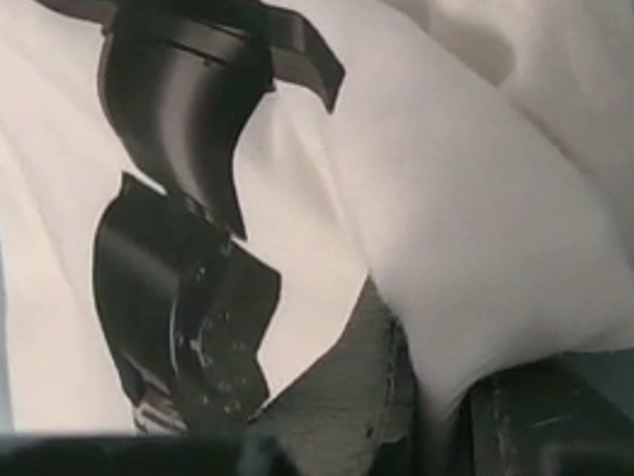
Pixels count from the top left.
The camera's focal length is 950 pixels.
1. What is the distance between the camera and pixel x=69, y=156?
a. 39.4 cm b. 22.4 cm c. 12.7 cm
b. 22.4 cm
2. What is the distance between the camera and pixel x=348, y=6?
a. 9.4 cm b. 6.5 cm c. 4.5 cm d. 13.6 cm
d. 13.6 cm
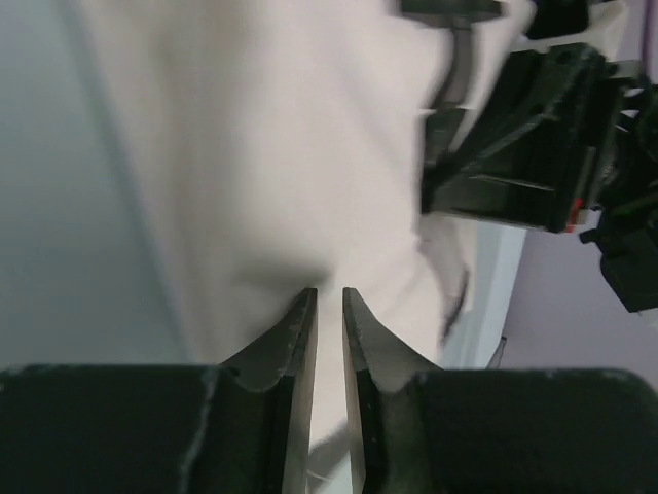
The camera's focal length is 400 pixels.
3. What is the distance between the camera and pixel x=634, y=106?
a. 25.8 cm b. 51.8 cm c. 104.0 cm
a. 25.8 cm
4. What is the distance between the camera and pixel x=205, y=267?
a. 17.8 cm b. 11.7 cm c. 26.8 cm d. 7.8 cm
b. 11.7 cm
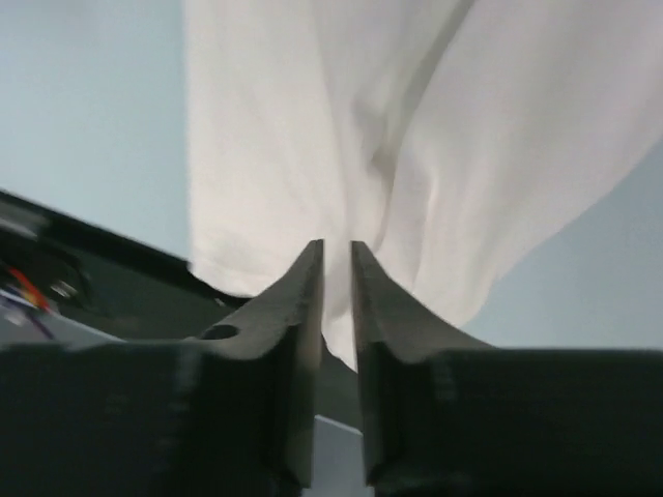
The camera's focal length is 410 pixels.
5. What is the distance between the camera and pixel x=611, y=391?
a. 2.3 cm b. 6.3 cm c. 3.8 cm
c. 3.8 cm
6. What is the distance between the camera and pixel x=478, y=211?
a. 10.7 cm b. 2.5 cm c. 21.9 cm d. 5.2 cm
c. 21.9 cm
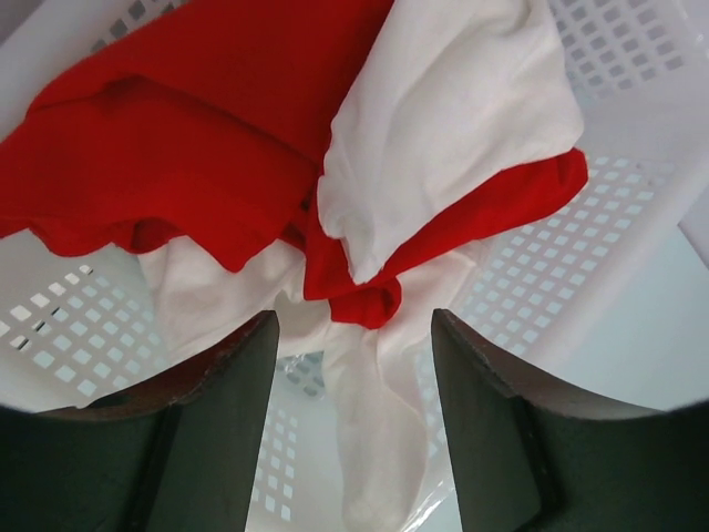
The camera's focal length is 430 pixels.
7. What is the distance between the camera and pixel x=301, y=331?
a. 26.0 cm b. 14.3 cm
a. 26.0 cm
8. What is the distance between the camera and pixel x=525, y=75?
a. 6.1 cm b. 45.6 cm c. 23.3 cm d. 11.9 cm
c. 23.3 cm
